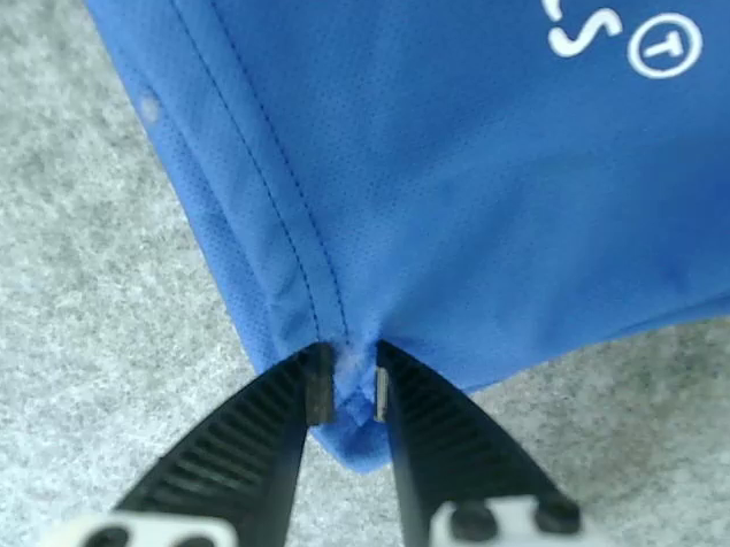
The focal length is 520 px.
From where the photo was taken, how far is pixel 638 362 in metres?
0.148

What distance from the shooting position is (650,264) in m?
0.124

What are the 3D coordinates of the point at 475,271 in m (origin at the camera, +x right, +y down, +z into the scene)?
(0.025, 0.000, 0.120)

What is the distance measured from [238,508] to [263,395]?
2.6cm

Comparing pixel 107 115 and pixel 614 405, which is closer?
pixel 107 115

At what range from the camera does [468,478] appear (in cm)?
8.3

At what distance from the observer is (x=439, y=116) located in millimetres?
101

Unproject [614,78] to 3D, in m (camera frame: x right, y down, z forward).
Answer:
(0.047, -0.037, 0.100)

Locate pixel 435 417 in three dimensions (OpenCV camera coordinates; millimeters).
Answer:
(13, 26, 96)

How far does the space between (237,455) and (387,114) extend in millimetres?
66

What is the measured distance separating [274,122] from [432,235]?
0.040 m

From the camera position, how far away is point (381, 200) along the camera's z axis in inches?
4.18

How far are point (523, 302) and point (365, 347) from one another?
0.129 ft

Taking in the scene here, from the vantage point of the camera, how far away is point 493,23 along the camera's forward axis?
3.64 inches

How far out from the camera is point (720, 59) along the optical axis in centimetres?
9.9

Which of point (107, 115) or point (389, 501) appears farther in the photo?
point (389, 501)

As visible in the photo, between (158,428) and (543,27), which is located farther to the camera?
(158,428)

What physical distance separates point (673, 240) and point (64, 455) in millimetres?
165

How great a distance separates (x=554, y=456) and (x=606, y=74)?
0.117 m

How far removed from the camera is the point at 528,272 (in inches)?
4.79

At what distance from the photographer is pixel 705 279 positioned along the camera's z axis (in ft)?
0.414
